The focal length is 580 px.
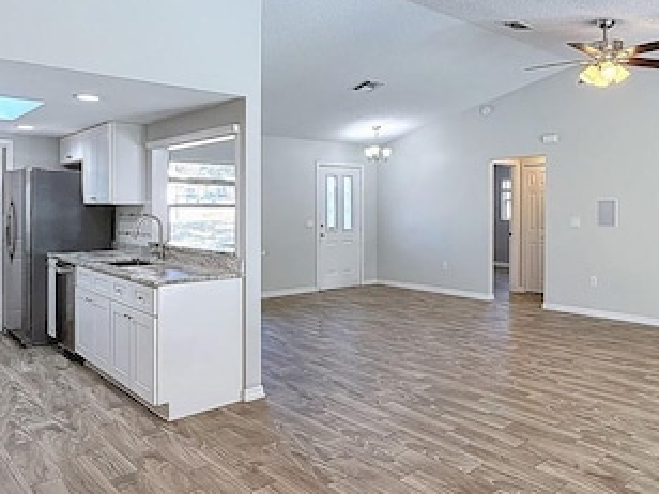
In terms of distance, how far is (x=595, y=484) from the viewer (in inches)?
115

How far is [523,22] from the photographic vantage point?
15.3 ft

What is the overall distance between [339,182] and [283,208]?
1229 mm

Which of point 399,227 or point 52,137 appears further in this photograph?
point 399,227

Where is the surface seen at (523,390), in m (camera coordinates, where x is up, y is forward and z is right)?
(-1.08, 4.37, 1.49)

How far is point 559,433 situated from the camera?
11.7 feet

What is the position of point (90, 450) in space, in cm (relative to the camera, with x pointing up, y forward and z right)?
(-114, 348, -133)

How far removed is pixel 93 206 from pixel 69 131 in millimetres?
806

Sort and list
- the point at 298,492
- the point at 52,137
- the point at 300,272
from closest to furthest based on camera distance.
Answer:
the point at 298,492 < the point at 52,137 < the point at 300,272

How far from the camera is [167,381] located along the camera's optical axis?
387 cm

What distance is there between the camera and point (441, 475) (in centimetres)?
305

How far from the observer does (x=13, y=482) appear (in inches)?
122

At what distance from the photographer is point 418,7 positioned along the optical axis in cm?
515

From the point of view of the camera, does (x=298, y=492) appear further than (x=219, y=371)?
No

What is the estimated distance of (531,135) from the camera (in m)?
7.59

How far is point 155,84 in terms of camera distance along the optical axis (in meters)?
3.71

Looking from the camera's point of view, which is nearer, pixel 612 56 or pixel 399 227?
pixel 612 56

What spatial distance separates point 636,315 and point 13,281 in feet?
22.2

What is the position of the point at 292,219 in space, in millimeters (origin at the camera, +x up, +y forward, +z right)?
(458, 8981, -539)

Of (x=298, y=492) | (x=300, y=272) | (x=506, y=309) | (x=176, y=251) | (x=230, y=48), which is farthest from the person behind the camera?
(x=300, y=272)

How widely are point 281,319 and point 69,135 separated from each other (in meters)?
3.10

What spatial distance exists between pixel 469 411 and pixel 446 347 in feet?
5.81

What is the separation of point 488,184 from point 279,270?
339 cm
